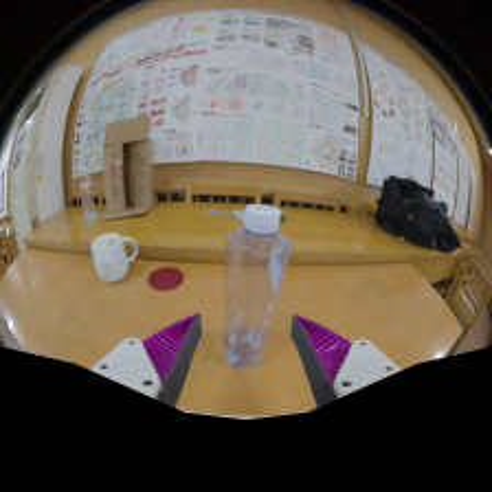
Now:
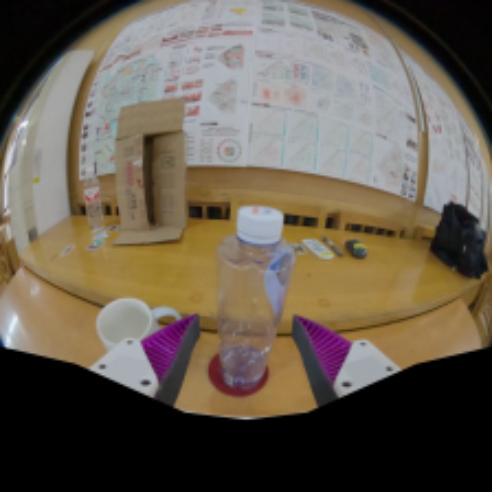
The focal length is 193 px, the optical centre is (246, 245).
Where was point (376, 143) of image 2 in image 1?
[308, 133]
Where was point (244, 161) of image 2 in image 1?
[195, 157]
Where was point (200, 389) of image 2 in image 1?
[142, 286]
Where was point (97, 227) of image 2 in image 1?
[89, 210]
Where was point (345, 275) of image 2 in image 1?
hidden
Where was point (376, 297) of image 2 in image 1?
hidden
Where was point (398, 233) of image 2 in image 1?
[338, 209]
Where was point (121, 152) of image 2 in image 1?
[107, 156]
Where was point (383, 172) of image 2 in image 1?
[316, 156]
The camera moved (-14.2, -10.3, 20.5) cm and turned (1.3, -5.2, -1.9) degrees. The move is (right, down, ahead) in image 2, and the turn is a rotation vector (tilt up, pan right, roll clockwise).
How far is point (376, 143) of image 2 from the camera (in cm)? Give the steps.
In image 1: (308, 133)
Lens distortion: too large to triangulate
Depth ≈ 55.7 cm
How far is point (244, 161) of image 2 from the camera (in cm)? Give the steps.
In image 1: (195, 157)
Lens distortion: too large to triangulate
Depth ≈ 62.4 cm
